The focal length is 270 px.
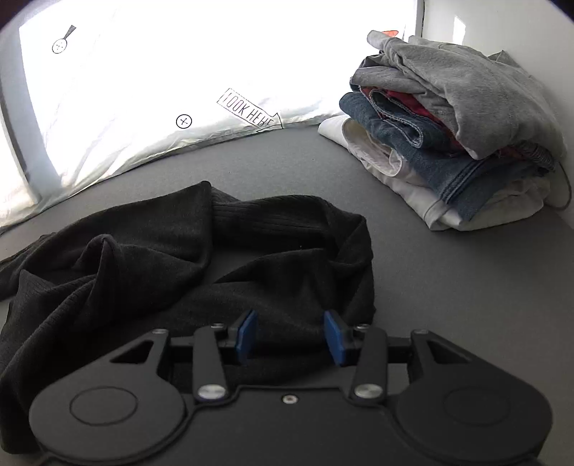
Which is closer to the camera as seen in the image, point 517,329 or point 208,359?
point 208,359

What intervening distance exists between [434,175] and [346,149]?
199 mm

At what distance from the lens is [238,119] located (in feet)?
1.48

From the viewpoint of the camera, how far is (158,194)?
0.33m

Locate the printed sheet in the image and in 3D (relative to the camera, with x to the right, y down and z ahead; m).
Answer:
(161, 72), at (-0.212, -0.285, 0.325)

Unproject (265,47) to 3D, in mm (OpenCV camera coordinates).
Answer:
(-49, -356, 375)

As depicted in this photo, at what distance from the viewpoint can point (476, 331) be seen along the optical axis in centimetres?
18.6

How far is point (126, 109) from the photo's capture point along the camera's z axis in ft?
1.10

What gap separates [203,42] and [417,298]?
1.530 feet

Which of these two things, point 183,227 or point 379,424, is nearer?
point 379,424

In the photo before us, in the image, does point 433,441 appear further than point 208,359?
No

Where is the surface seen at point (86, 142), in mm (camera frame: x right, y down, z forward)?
(-353, -183, 332)

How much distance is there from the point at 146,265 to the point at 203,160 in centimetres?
27.7

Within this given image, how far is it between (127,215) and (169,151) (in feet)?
0.84

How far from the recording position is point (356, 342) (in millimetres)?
91

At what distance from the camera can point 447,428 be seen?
1.55 inches

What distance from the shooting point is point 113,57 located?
262 millimetres

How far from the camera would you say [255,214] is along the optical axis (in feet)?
0.67
